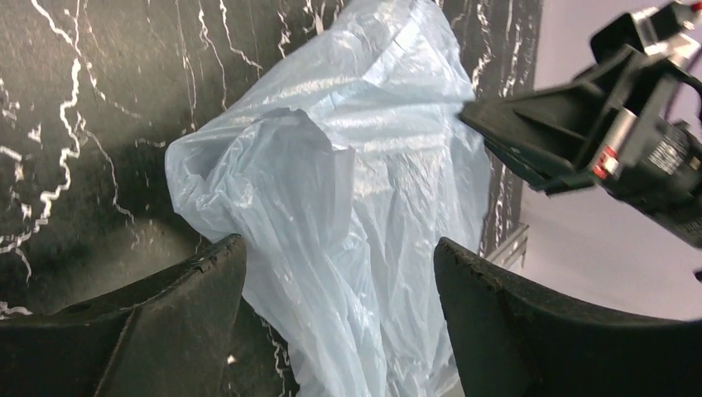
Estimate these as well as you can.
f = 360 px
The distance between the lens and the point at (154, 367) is 3.0 inches.
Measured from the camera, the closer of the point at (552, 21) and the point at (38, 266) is the point at (38, 266).
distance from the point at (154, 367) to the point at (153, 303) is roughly 0.5 inches
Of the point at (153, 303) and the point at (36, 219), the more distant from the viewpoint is the point at (36, 219).
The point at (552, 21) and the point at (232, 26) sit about 23.3 inches from each other.
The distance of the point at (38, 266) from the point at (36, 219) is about 0.7 inches.
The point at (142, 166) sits 6.4 inches from the camera.
